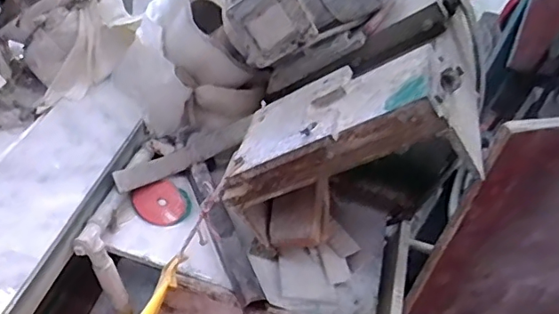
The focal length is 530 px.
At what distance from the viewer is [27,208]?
67.7cm

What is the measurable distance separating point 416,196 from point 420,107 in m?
0.341

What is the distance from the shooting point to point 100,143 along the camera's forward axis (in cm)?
80.6

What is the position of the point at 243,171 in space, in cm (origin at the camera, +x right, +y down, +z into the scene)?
(-5.2, 1.9, 69.8)

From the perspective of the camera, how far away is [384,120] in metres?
0.643

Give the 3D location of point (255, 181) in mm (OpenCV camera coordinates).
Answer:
(-37, 33, 718)

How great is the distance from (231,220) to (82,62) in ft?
1.277

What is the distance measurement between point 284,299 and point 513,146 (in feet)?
1.127

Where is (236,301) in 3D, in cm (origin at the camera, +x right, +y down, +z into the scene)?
(-6.4, 20.6, 74.2)

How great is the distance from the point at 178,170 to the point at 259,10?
0.983ft

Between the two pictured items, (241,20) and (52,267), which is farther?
(241,20)

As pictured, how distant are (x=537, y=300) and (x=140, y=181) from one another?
68.0 cm

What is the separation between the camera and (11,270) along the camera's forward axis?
586mm

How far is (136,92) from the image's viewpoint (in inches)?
36.16

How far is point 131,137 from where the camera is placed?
2.818 ft

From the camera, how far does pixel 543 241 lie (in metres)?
0.864

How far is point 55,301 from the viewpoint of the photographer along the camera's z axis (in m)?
0.822

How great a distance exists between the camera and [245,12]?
779 mm

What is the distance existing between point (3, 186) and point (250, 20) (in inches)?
16.92
